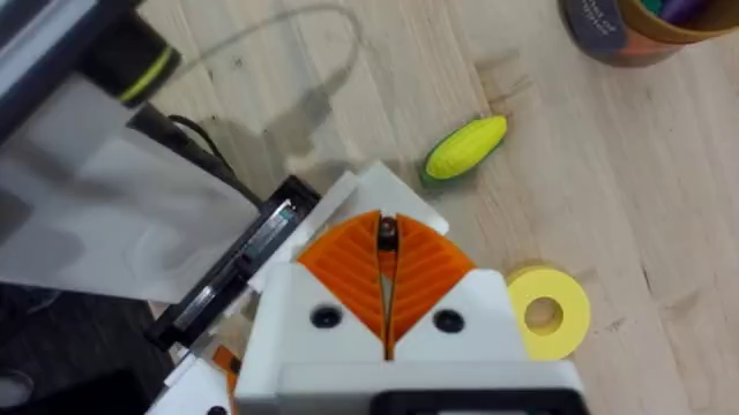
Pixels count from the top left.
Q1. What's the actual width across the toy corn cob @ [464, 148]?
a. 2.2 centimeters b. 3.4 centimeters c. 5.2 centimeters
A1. b.

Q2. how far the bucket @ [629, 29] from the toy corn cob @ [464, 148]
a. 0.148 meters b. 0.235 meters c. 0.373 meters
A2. a.

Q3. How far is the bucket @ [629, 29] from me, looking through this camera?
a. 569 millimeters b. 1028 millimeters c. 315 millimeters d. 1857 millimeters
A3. c.

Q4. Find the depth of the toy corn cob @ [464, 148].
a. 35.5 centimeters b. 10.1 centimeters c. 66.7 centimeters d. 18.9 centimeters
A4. a.

